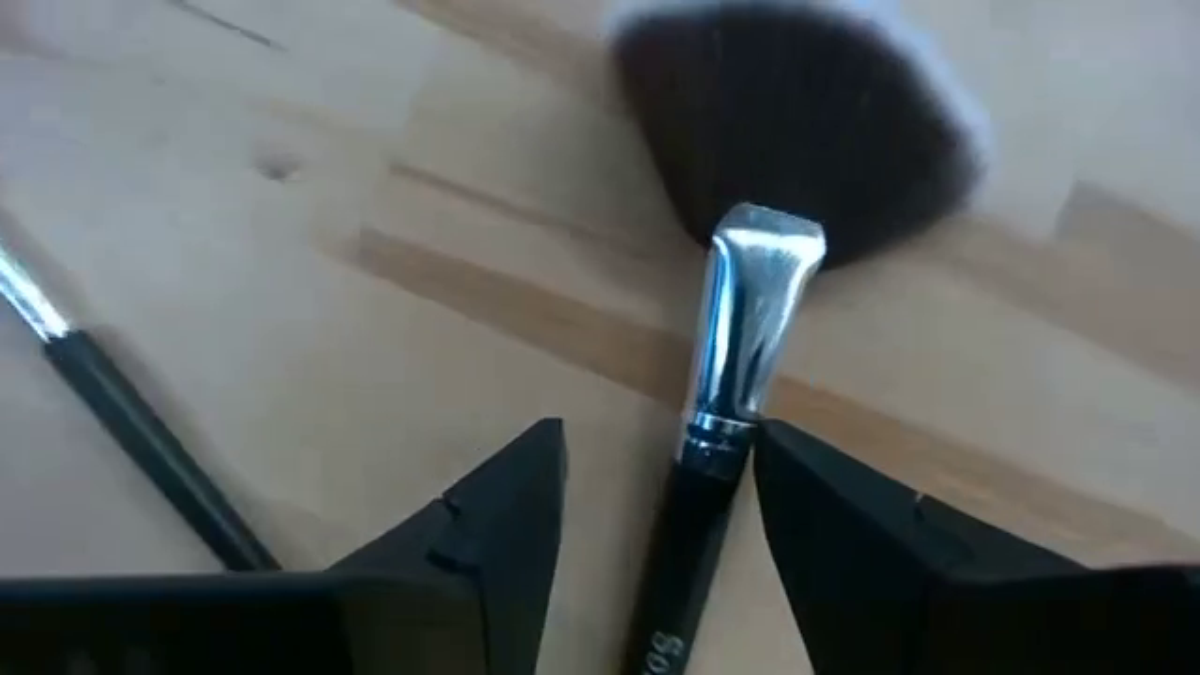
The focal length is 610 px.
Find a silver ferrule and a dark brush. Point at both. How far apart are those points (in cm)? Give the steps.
Silver ferrule: pixel (769, 244), depth ≈ 9.6 cm
Dark brush: pixel (801, 122), depth ≈ 9.6 cm
Difference across the image ≈ 2.0 cm
Depth difference = 9.6 - 9.6 = 0.0 cm
Total distance = √(difference across the image² + depth difference²) = √(2.0² + 0.0²) = 2.0 cm
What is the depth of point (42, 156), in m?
0.09
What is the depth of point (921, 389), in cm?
11.0
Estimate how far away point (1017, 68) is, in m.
0.11
